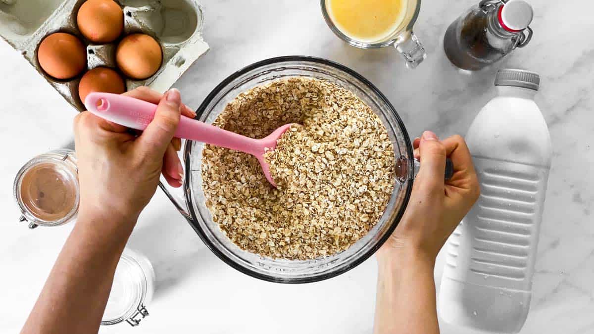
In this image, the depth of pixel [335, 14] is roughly 22.9 inches.
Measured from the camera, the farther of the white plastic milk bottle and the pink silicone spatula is the white plastic milk bottle.
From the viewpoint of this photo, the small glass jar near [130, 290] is 25.1 inches away.
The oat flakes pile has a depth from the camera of 20.8 inches.
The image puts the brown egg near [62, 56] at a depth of 21.7 inches.
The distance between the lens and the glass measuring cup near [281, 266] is 21.7 inches.
